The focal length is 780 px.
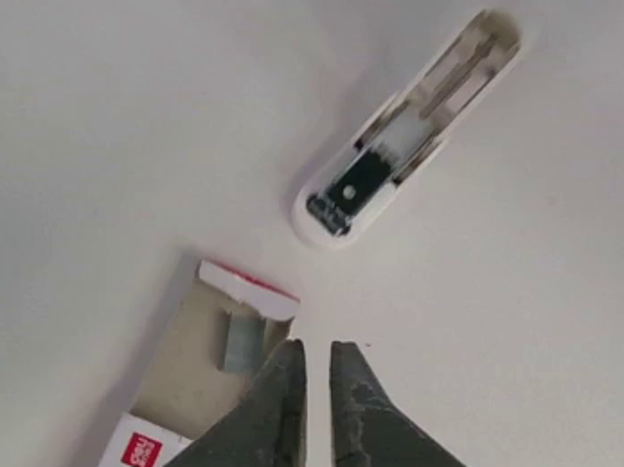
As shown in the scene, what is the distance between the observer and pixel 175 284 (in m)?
0.269

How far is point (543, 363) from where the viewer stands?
294 mm

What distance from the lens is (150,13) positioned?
29.6 centimetres

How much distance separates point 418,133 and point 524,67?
0.249ft

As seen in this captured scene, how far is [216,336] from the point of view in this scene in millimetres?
265

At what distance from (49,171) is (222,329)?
0.081 m

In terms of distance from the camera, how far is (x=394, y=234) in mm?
294

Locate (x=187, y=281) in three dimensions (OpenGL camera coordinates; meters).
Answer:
(-0.043, -0.017, -0.270)

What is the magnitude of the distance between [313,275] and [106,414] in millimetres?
86

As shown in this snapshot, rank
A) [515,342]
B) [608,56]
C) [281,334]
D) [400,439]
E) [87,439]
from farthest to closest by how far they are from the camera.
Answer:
[608,56] → [515,342] → [281,334] → [87,439] → [400,439]

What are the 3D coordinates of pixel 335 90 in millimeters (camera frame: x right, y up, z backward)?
(9, 55, -305)

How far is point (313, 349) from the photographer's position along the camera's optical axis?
0.274m

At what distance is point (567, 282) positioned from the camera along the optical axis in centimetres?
30.6

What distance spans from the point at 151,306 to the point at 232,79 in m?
0.092

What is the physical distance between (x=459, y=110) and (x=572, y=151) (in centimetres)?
7.5

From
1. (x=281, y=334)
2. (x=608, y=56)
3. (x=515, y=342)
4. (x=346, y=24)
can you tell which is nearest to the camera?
(x=281, y=334)

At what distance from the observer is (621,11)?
35.2cm

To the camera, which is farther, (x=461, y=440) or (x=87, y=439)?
(x=461, y=440)

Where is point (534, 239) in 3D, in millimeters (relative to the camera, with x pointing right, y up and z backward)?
(89, -3, -308)

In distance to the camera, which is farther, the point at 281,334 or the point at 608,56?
the point at 608,56

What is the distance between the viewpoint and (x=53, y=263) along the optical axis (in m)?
0.261

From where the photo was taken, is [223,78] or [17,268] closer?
[17,268]

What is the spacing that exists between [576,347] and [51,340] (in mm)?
194
